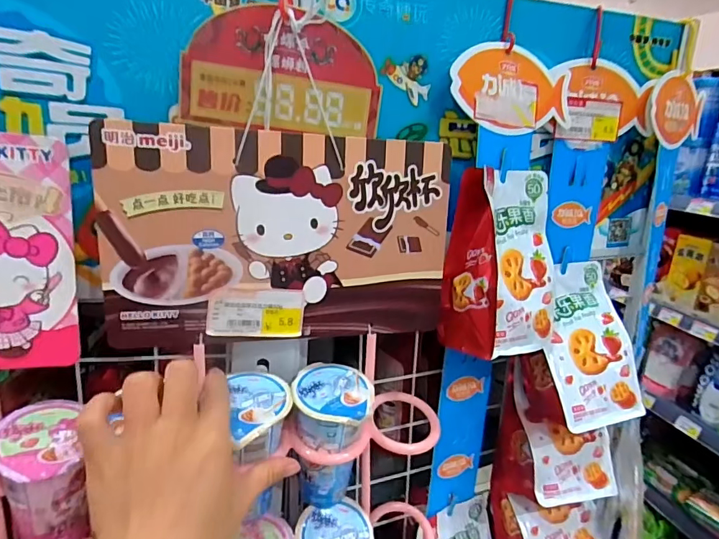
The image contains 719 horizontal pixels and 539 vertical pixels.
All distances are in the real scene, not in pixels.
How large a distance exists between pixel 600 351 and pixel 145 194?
0.409 metres

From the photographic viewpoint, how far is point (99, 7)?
0.992ft

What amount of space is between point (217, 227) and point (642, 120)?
401 millimetres

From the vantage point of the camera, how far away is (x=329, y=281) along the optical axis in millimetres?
361

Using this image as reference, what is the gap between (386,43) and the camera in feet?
1.153

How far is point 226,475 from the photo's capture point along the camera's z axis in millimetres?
294

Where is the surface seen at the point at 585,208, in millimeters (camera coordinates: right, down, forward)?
(220, -60, 441)

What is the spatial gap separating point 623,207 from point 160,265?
451mm

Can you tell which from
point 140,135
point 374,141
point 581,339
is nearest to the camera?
point 140,135

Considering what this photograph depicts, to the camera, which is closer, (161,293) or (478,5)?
(161,293)

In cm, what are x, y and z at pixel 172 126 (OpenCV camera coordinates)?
(-12.2, -9.4, 31.1)

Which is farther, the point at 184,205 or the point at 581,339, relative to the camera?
the point at 581,339

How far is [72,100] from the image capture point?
1.033ft

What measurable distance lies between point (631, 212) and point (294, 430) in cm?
41.3

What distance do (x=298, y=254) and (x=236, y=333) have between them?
0.076 meters

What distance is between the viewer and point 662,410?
1.390m

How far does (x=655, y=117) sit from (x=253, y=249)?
39.1cm

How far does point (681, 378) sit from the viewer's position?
1.401m

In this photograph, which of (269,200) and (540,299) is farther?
(540,299)

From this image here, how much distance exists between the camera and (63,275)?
0.327 meters

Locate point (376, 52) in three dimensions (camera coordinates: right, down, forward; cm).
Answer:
(1.3, -16.4, 35.0)

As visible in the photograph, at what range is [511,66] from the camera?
1.251 feet

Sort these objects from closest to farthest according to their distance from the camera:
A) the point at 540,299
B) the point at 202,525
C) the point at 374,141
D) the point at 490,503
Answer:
the point at 202,525 → the point at 374,141 → the point at 540,299 → the point at 490,503
